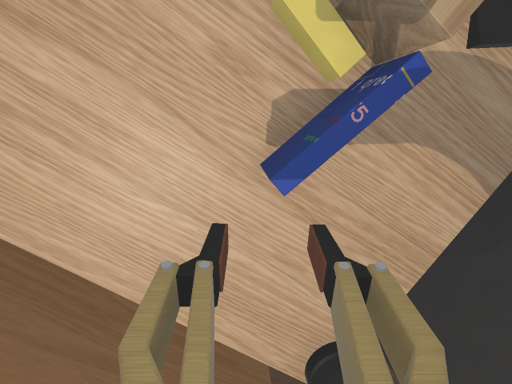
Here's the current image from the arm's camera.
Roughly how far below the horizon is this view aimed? 74 deg.
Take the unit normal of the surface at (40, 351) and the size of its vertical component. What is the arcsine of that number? 0 deg.
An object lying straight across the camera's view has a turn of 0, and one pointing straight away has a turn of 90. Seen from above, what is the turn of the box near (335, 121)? 41 deg.
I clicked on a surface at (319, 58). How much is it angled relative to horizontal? 90 deg.
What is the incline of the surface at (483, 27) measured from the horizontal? 19 deg.
